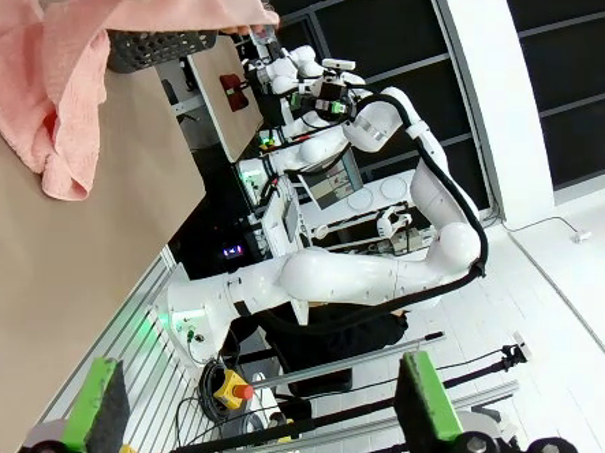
what is the distance from camera to the point at (x=400, y=175) minus the distance to the point at (x=243, y=253)
Tell me briefly.

Around 7.4 feet, I think.

what is the distance from camera to the point at (x=475, y=347) minus the distance to the point at (x=343, y=283)
Tell me briefly.

Around 8.9 feet, I think.

what is the distance from camera to the point at (x=497, y=29) minus the distance to the point at (x=134, y=182)
Tell me briefly.

Around 11.1 feet, I think.

How far does the point at (x=134, y=182) sit from the point at (x=497, y=29)? Tell me briefly.

approx 14.5 feet

Quick one: depth of the point at (x=206, y=358)? Tell me briefly.

About 3.8 feet from the camera.

Can you estimate how far the point at (x=206, y=358) is from the point at (x=243, y=253)? Tell me briefly.

~5.7 feet

